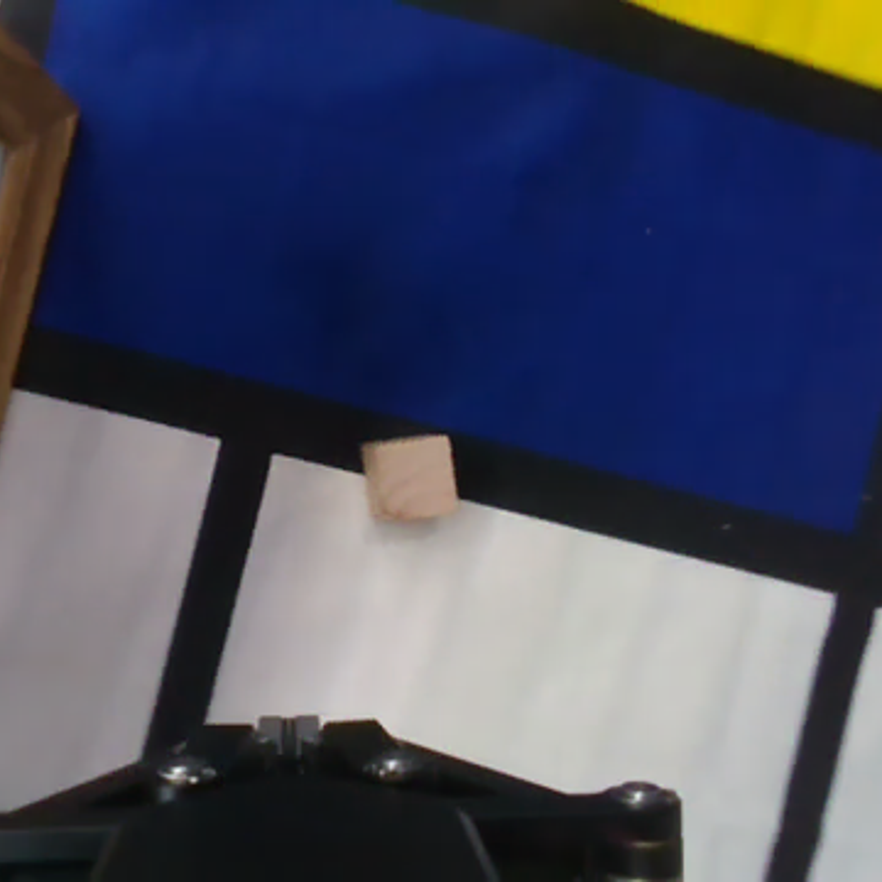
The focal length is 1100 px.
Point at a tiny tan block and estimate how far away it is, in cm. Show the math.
Location: (410, 469)
Edges: (369, 484), (451, 474)
Apparent span = sqrt((451 - 369)^2 + (484 - 474)^2) = 83 px
True span: about 3.1 cm
Depth = focal length * true span / apparent span = 1100 * 3.1 / 83 = 41.1 cm
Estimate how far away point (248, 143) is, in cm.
43.0
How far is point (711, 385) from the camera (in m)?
0.458
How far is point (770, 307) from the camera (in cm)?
46.1
